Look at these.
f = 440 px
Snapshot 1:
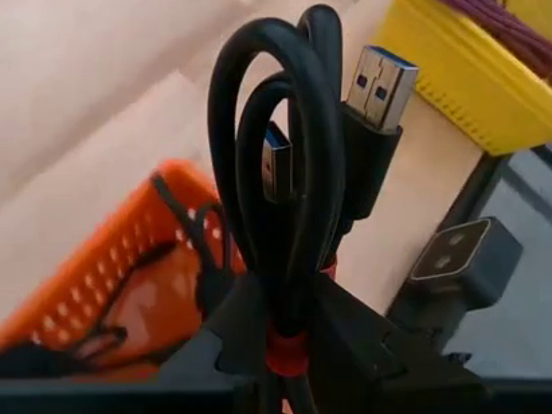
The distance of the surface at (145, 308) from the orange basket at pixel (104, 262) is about 0.033 meters.
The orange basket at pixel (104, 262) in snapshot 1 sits 0.165 meters from the camera.
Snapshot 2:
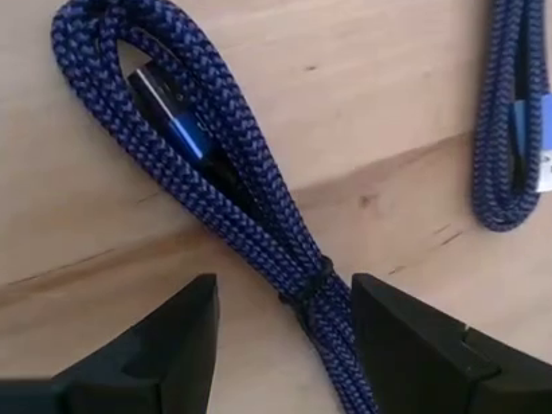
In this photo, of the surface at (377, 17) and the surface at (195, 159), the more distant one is the surface at (377, 17).
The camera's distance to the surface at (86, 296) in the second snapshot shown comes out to 0.104 meters.
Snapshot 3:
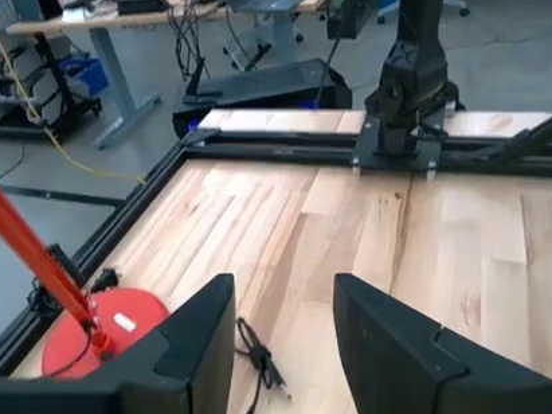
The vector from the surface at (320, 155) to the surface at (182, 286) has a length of 0.314 meters.
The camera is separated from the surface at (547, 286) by 0.476 meters.
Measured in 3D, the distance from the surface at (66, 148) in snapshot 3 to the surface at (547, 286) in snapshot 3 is 3.010 meters.
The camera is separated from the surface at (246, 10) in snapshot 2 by 0.115 meters.
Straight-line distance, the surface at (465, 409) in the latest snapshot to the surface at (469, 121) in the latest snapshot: 0.767 meters.
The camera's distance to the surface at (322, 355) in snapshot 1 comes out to 0.085 meters.
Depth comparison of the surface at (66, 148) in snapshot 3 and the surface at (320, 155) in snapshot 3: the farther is the surface at (66, 148) in snapshot 3.
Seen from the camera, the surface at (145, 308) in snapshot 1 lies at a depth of 0.186 meters.
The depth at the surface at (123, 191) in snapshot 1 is 0.241 meters.
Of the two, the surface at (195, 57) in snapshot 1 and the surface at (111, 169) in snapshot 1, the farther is the surface at (195, 57) in snapshot 1.
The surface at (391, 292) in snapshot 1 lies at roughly 0.282 meters from the camera.
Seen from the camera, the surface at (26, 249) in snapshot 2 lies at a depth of 0.097 meters.
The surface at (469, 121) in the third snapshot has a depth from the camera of 0.742 meters.
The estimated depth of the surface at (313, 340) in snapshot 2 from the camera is 0.122 meters.
